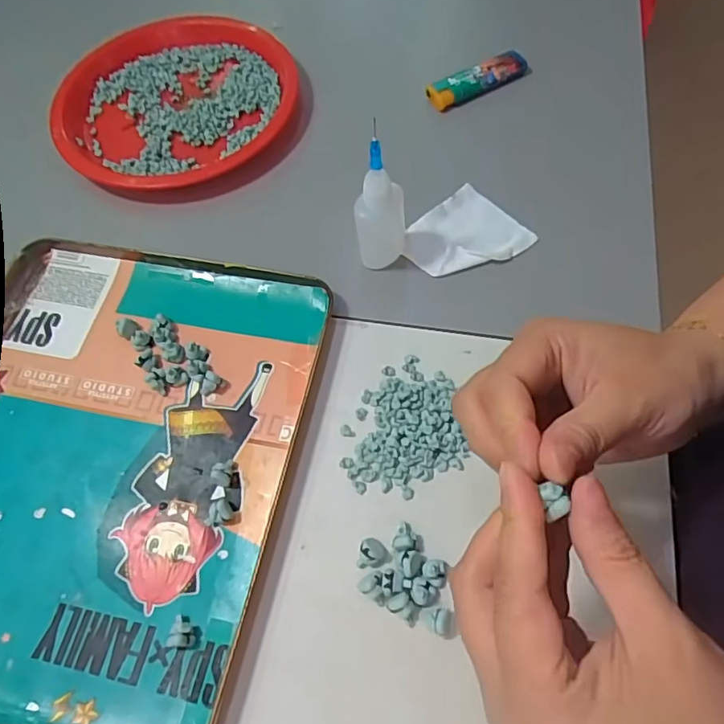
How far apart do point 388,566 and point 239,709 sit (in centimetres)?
9.1

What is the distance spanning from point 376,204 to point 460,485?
15.8 cm

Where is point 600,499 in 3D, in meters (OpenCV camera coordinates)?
(0.074, 0.043, 0.169)

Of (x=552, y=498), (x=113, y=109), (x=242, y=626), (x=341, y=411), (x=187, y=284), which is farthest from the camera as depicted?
(x=113, y=109)

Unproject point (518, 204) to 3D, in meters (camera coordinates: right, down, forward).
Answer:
(0.231, -0.232, 0.800)

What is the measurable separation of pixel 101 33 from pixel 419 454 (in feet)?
2.11

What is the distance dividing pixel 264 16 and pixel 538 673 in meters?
0.62

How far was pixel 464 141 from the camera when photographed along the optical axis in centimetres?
69.5

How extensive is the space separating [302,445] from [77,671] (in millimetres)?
148

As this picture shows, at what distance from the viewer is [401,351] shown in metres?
0.32

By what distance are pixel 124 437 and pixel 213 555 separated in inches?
3.41

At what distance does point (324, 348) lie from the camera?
322mm

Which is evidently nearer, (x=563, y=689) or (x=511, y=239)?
(x=563, y=689)

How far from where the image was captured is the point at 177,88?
0.43 meters

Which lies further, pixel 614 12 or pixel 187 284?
pixel 614 12

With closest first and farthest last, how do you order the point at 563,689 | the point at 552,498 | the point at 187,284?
the point at 563,689 < the point at 552,498 < the point at 187,284

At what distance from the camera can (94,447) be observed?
30.2 centimetres

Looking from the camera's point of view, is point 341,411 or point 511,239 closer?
point 341,411

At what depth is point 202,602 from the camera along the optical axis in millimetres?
263

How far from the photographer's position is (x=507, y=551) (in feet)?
0.54

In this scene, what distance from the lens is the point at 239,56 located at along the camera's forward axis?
43.9cm

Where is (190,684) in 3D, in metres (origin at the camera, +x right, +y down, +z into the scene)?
(-0.079, 0.148, 0.247)

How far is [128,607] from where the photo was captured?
26.4 centimetres
